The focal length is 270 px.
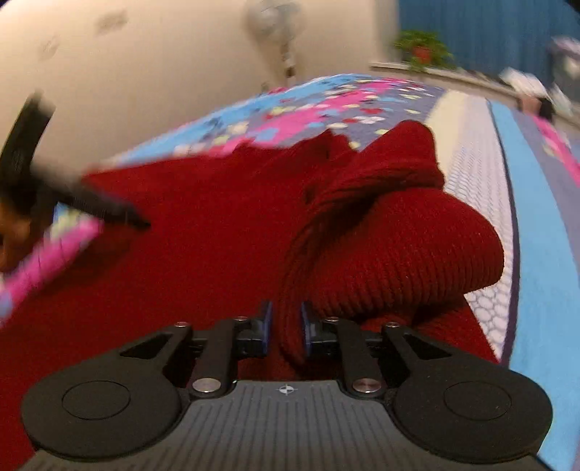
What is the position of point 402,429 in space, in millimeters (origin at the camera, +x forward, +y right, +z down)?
(41, 23, 38)

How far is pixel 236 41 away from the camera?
58.48 inches

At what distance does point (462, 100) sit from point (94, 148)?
5.759 feet

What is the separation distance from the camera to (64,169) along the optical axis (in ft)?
3.40

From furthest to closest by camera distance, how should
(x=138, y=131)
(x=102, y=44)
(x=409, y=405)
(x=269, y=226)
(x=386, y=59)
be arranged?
(x=386, y=59)
(x=138, y=131)
(x=102, y=44)
(x=269, y=226)
(x=409, y=405)

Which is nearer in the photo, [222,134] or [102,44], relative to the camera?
[222,134]

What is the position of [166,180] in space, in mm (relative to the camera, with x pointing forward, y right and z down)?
(377, -182, -94)

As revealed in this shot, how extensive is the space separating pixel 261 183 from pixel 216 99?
1624mm

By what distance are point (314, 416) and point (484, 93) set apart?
1.91m

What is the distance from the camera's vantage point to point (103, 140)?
115.6 cm

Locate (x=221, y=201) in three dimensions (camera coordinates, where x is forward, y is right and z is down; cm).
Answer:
(30.8, -7.7, -4.8)

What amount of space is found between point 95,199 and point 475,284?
0.906ft

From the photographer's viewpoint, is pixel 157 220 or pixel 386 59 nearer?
pixel 157 220

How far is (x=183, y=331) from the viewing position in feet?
0.27

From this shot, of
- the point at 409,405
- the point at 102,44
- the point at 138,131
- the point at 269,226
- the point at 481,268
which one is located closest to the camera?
the point at 409,405

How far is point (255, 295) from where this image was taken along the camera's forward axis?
199 mm

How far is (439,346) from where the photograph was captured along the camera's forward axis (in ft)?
0.23

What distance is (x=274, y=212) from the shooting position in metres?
0.28

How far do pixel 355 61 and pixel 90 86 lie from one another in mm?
1687

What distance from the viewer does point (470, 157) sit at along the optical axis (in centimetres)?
40.2

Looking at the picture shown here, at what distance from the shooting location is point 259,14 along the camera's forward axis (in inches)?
52.67

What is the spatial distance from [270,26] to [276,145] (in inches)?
62.51
